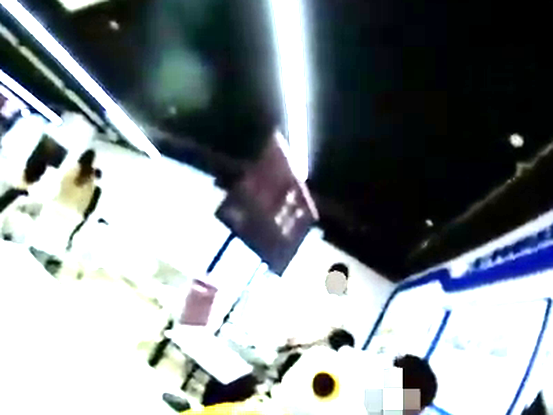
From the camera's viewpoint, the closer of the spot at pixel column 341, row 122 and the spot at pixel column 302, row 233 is the spot at pixel column 302, row 233.
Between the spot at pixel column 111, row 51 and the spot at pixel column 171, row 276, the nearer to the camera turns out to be the spot at pixel column 111, row 51.
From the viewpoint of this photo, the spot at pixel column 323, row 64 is 2.20 m away.
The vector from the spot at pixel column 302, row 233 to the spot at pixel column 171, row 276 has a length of 3.59 m.
